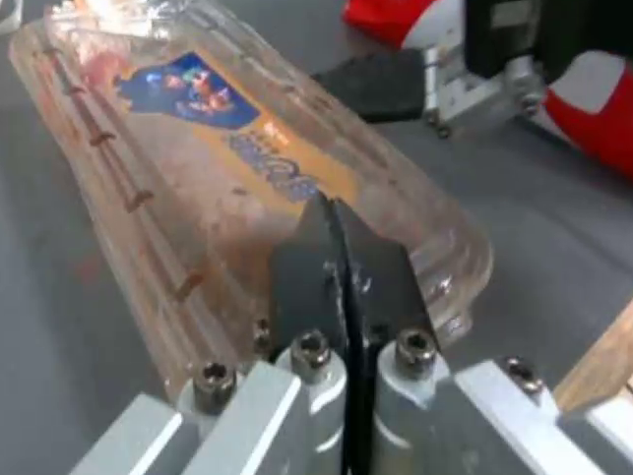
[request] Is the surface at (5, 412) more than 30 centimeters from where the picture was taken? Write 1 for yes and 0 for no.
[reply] 0
